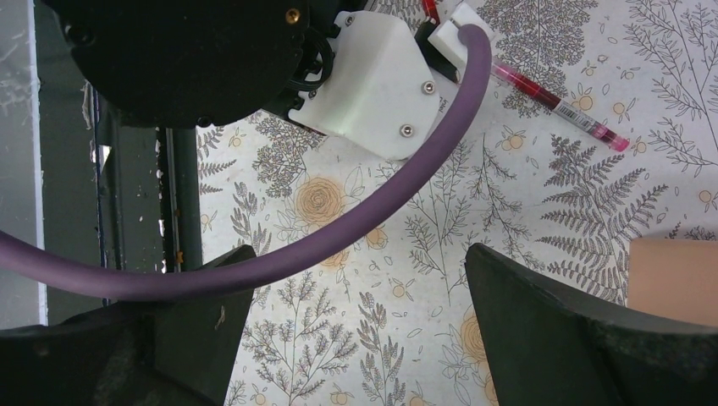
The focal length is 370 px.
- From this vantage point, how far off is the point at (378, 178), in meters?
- The camera is 0.301 m from the point at (378, 178).
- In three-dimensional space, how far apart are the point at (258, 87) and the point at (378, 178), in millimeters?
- The distance is about 196 mm.
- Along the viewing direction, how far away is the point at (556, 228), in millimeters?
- It's about 279 mm away.
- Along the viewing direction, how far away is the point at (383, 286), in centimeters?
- Around 29.5 cm.
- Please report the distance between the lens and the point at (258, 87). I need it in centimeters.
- 11.0 cm from the camera.
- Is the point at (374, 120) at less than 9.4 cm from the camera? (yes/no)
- No
